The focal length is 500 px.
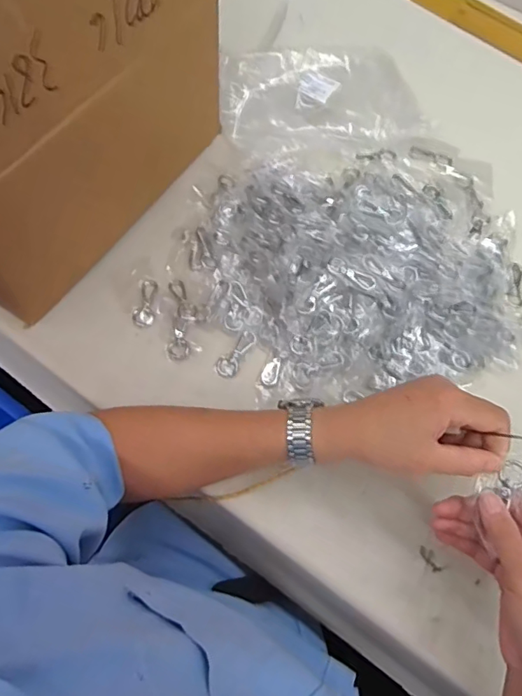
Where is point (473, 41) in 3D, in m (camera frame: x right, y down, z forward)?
(0.328, -0.473, 0.771)

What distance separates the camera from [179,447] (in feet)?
1.435

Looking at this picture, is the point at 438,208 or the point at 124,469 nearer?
the point at 124,469

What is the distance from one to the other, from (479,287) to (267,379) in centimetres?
27.5

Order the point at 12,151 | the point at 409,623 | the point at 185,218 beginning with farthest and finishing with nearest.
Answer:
the point at 185,218, the point at 409,623, the point at 12,151

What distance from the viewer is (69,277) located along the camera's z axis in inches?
21.89

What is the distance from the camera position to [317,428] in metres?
0.448

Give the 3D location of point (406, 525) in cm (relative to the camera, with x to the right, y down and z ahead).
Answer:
(14.2, 17.3, 48.8)

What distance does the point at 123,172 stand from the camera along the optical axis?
0.535m

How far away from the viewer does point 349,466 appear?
485mm

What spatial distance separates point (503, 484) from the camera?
1.382ft

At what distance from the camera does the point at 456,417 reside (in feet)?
1.334

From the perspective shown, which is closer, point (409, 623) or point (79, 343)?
point (409, 623)

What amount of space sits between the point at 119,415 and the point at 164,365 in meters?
0.107

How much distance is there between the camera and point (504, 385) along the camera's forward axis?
1.820 feet

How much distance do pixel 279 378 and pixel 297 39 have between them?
0.578 m

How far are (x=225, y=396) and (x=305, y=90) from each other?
0.443m

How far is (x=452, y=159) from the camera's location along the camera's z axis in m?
0.674

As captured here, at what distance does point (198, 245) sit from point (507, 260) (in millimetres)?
379

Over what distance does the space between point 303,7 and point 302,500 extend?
770mm

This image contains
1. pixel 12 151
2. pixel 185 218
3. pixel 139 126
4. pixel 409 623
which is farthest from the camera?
pixel 185 218

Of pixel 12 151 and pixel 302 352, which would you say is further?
pixel 302 352

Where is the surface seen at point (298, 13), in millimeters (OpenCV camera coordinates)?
(61, -536, 800)
